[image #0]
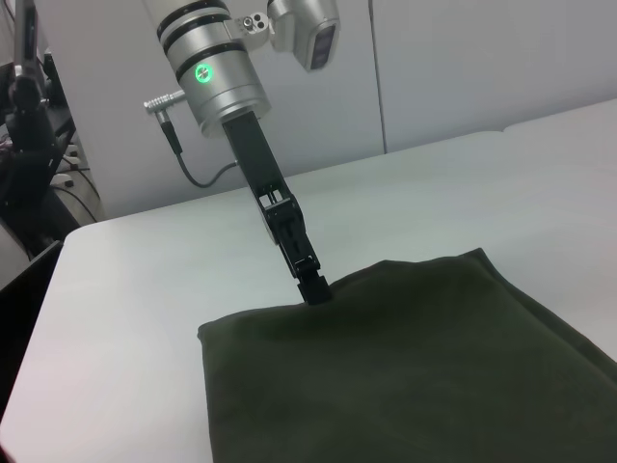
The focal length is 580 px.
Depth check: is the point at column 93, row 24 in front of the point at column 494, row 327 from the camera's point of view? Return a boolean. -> false
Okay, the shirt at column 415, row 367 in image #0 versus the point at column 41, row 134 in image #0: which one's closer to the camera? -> the shirt at column 415, row 367 in image #0
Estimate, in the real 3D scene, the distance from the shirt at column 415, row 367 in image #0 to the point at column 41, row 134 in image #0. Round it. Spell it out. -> one hundred sixteen centimetres
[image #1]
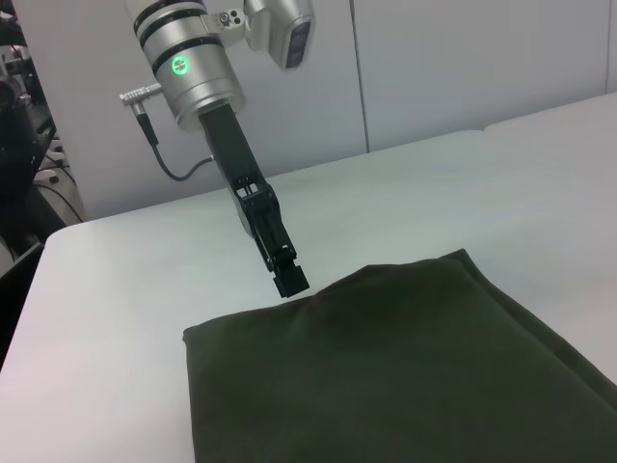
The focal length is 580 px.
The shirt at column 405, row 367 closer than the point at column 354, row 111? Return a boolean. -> true
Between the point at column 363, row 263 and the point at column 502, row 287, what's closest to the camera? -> the point at column 502, row 287
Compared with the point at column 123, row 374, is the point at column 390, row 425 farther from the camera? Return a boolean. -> false
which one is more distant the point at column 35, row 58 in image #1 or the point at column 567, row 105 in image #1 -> the point at column 567, row 105 in image #1
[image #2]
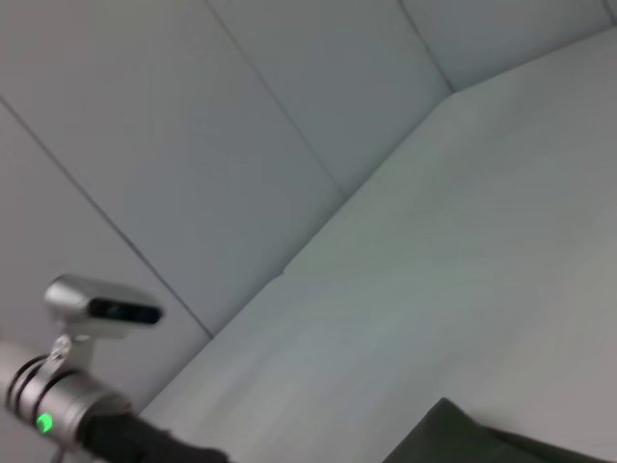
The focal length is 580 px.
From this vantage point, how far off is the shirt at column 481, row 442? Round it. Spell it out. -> thirty-nine centimetres
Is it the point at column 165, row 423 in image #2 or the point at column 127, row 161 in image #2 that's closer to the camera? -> the point at column 165, row 423 in image #2
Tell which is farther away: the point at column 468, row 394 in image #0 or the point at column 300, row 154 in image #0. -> the point at column 300, row 154 in image #0
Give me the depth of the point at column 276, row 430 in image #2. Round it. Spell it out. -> sixty-one centimetres
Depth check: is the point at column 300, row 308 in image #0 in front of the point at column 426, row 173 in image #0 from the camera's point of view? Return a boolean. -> true
